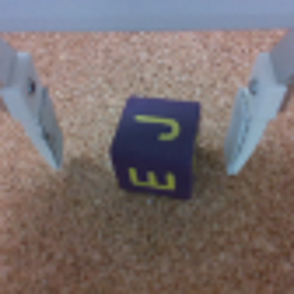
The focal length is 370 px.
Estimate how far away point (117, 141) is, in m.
0.157
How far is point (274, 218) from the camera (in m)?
0.160
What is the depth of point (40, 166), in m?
0.186
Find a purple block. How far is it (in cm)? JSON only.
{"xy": [152, 152], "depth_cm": 15.3}
